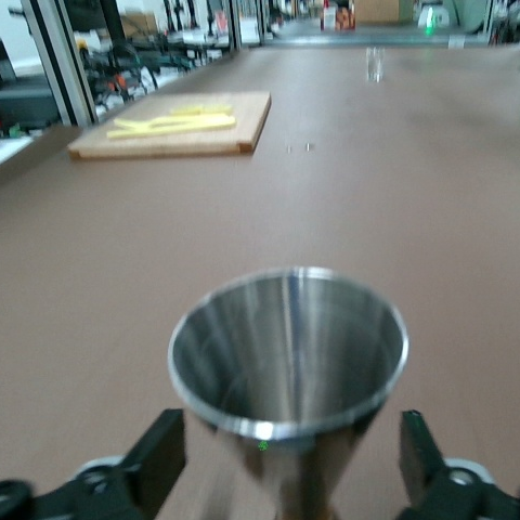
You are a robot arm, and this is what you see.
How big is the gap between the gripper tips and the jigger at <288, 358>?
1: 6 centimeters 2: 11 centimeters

1: 6 centimeters

